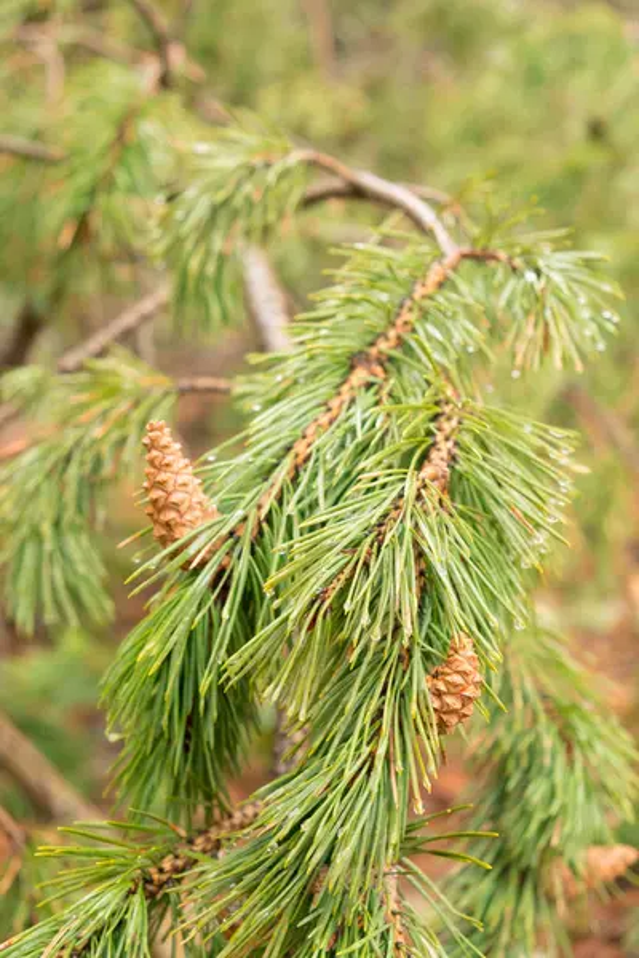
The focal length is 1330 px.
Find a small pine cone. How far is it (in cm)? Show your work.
Location: (173, 487)
Endpoints: (155, 422), (184, 535)
Size in the image = √((184 - 155)² + (535 - 422)²) = 117 px
True size ≈ 3.8 cm
Distance = focal length × true size / size in the image = 1330 × 3.8 / 117 = 43.2 cm
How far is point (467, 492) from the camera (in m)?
0.431
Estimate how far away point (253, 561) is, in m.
0.424
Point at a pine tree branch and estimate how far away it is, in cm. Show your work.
Location: (385, 195)
Endpoints: (299, 150), (457, 246)
Size in the image = √((457 - 299)² + (246 - 150)²) = 185 px
True size ≈ 7.9 cm
Distance = focal length × true size / size in the image = 1330 × 7.9 / 185 = 56.8 cm
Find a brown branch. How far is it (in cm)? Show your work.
Location: (363, 377)
Endpoints: (222, 543), (465, 249)
Size in the image = √((465 - 222)² + (543 - 249)²) = 381 px
True size ≈ 13.1 cm
Distance = focal length × true size / size in the image = 1330 × 13.1 / 381 = 45.7 cm
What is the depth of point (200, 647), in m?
0.427
